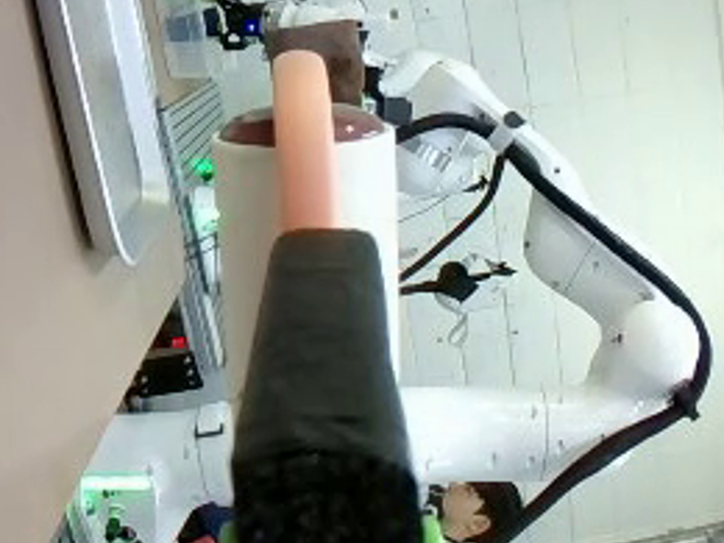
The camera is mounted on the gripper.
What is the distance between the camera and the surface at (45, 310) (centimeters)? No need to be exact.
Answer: 70 cm
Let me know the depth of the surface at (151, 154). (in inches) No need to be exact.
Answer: 42 in
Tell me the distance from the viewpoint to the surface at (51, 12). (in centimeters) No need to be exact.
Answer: 75 cm
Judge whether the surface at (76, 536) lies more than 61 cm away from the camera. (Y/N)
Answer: Y
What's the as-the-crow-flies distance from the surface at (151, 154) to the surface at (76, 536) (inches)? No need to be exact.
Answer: 17 in
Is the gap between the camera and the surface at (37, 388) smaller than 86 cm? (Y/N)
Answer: Y
